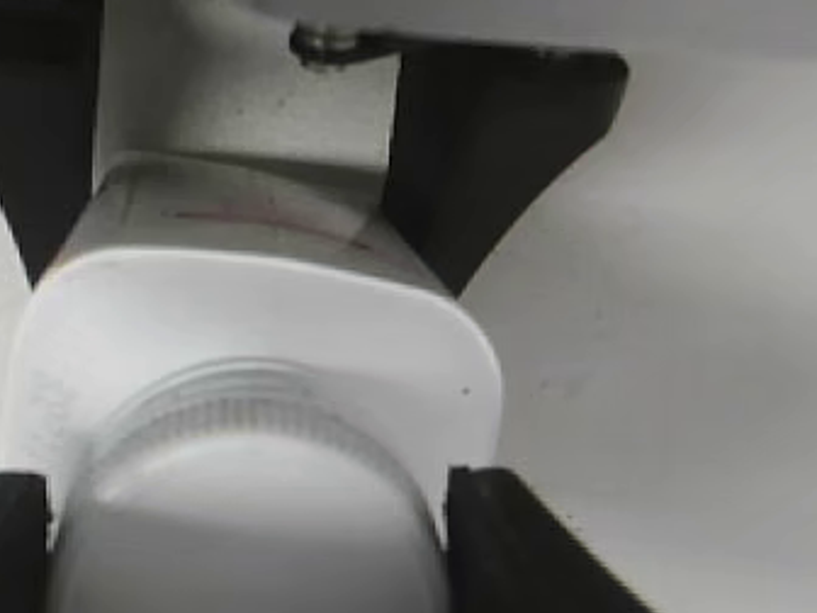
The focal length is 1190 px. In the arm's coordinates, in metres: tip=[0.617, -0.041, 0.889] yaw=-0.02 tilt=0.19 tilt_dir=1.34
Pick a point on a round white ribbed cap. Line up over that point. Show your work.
Round white ribbed cap: pixel (246, 599)
Spot straight below the gripper: (252, 566)
Gap right in the picture ≈ -0.001 m
Gap up in the picture ≈ 0.002 m
Picture right, in the arm's axes = (cos(yaw), sin(yaw)) = (cos(-0.02), sin(-0.02)) = (1.000, -0.020)
Picture up, in the arm's axes = (-sin(yaw), cos(yaw)) = (0.020, 1.000)
Move = gap right × picture right + gap up × picture up = -0.001 × (1.000, -0.020) + 0.002 × (0.020, 1.000) = (-0.001, 0.002) m
Target = tip + move = (0.617, -0.041) + (-0.001, 0.002) = (0.616, -0.039) m
Distance to move = √((-0.001)² + 0.002²) = 0.002 m
Already lined up (within 0.02 m)? 0.002 < 0.02, so yes
